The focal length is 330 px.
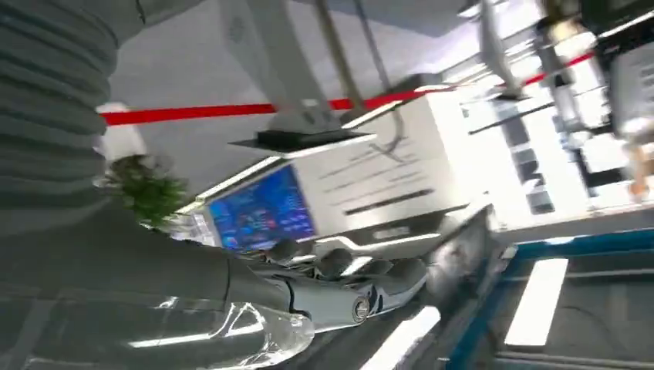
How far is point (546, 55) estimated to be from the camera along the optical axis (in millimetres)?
1552

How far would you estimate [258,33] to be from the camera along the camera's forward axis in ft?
3.77

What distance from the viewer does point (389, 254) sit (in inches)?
233.07

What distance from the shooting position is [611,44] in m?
1.37
